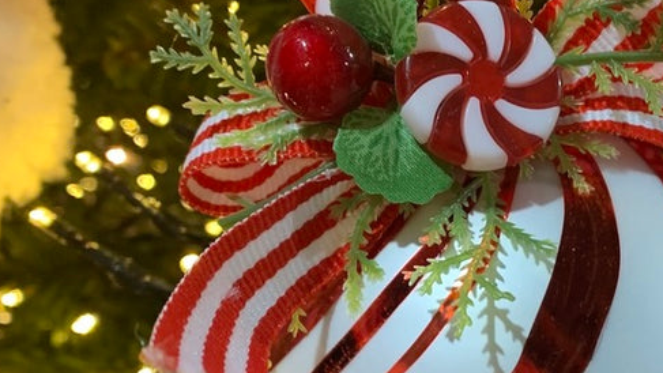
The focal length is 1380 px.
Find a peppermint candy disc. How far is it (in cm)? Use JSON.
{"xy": [479, 86], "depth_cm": 26.8}
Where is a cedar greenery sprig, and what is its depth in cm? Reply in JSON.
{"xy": [233, 82], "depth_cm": 26.6}
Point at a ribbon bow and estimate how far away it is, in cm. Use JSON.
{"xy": [320, 232], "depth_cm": 29.1}
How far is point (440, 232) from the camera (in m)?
0.269
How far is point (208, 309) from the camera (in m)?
0.284
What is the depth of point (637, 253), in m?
0.277
